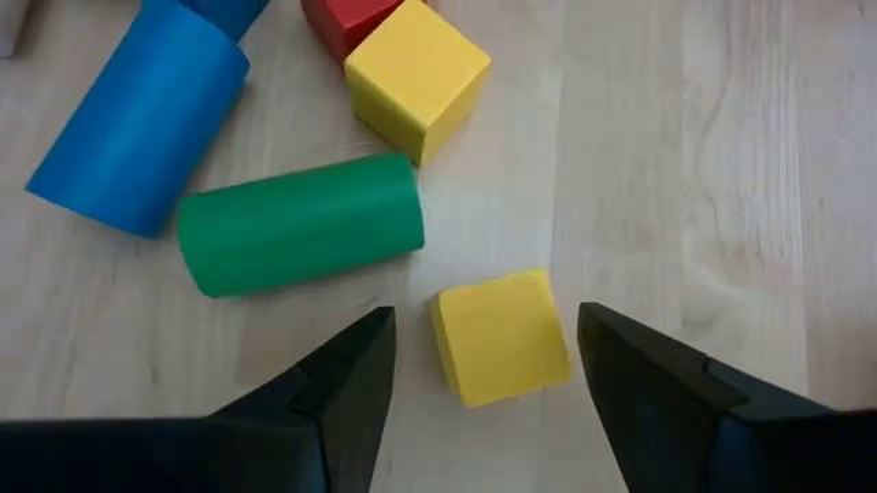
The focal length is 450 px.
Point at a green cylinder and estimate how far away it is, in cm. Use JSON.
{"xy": [302, 223], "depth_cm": 11.3}
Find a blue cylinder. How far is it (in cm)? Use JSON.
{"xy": [137, 117], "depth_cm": 11.4}
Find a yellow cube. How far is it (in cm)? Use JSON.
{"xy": [500, 336], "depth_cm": 11.2}
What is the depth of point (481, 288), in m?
0.11
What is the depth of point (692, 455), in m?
0.06
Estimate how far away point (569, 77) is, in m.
0.16
